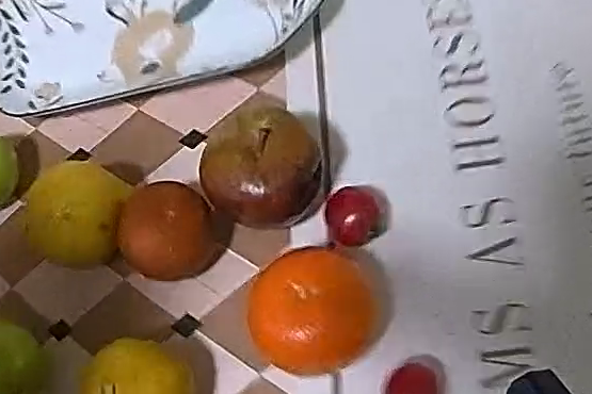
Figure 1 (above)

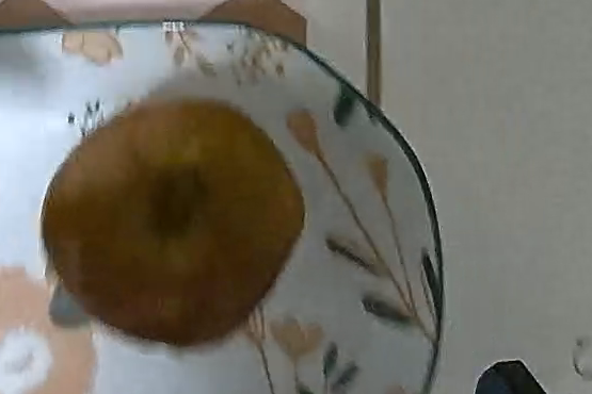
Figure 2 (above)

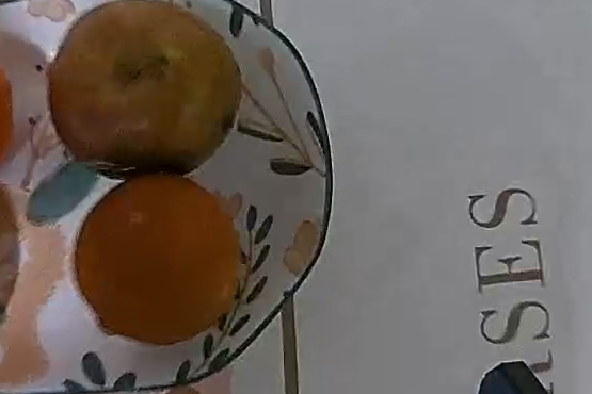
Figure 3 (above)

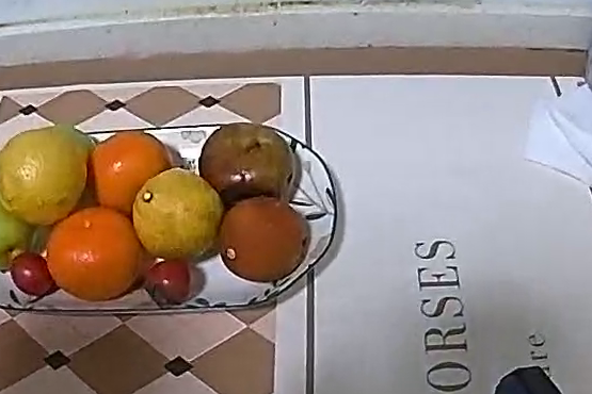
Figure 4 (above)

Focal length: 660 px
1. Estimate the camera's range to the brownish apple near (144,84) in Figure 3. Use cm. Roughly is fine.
Approximately 20 cm
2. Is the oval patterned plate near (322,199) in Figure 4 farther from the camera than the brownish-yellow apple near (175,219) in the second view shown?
Yes
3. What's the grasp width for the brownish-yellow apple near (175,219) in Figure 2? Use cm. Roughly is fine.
Approximately 6 cm
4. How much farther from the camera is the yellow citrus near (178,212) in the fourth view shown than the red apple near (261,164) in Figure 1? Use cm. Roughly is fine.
6 cm
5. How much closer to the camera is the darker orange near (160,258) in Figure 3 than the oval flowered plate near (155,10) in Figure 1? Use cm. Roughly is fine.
28 cm
